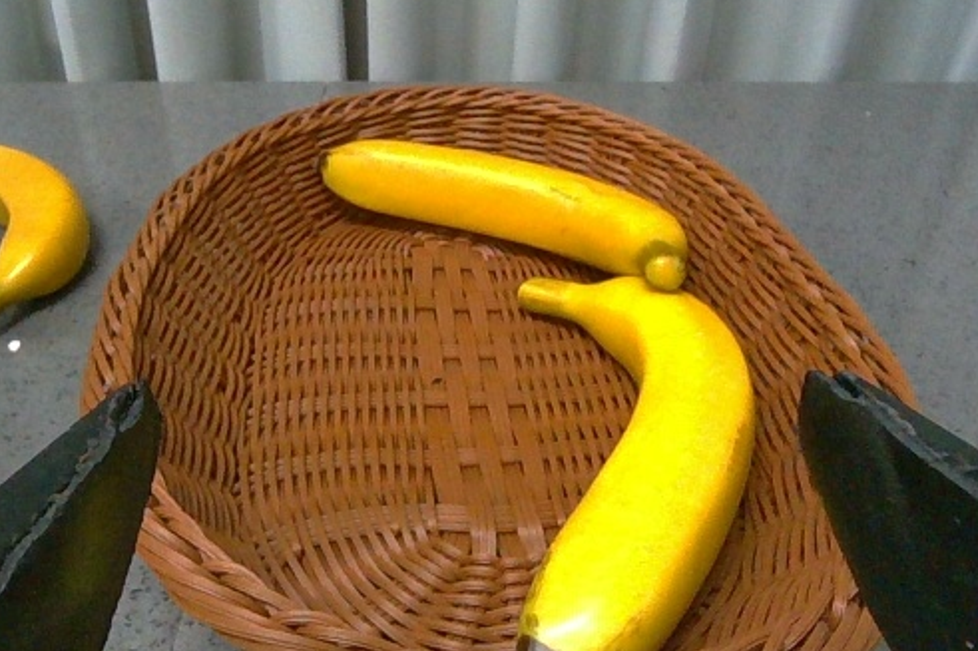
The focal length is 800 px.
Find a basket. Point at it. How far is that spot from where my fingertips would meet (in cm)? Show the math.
Where the fingertips would meet: pixel (453, 396), depth ≈ 10.0 cm
Basket: pixel (387, 436), depth ≈ 29.2 cm
Ahead = object depth - fingertip depth = 29.2 - 10.0 = 19.2 cm
Right of the fingertips ≈ -0.9 cm
Down from the fingertips ≈ 5.8 cm
Total distance = sqrt(ahead^2 + right^2 + down^2) = sqrt(19.2^2 + (-0.9)^2 + 5.8^2) = 20.1 cm
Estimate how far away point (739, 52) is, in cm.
66.4
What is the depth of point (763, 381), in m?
0.285
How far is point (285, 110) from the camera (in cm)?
59.0
